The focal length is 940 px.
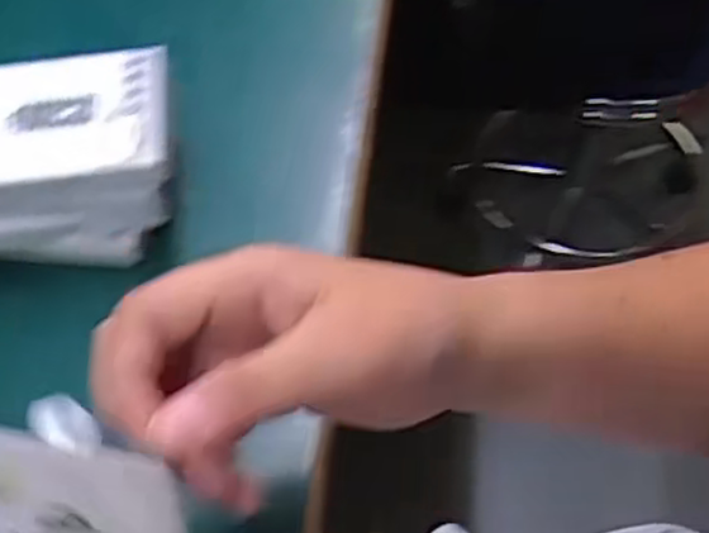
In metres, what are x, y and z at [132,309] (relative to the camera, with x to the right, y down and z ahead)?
(-0.068, 0.013, 0.287)

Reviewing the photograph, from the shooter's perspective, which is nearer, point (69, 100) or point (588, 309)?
point (588, 309)

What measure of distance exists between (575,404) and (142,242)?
212 mm

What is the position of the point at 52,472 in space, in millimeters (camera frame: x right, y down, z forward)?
(-72, 49, 222)

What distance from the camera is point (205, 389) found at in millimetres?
270

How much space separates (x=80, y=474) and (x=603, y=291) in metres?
0.20

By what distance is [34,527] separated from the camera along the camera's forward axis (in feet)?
0.69

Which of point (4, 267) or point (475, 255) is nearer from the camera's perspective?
point (4, 267)

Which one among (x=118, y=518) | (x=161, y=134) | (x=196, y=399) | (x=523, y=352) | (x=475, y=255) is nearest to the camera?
(x=118, y=518)

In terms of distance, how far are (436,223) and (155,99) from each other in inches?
45.22

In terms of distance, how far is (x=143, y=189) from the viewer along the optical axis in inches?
16.36

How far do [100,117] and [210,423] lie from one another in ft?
0.66

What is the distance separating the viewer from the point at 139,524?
0.24 metres

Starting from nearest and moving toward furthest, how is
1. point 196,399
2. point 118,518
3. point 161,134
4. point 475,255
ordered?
1. point 118,518
2. point 196,399
3. point 161,134
4. point 475,255

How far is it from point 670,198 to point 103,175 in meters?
1.19

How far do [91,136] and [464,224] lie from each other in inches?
46.65

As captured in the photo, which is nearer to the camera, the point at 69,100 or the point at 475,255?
the point at 69,100

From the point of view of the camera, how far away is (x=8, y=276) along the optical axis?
440 mm

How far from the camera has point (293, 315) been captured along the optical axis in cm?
28.8

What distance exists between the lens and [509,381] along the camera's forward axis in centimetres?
32.4

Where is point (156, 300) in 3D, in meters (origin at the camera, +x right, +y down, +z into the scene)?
(-0.060, 0.010, 0.283)

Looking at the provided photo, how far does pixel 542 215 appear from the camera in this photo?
1342 mm

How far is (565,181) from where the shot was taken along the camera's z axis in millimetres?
1303
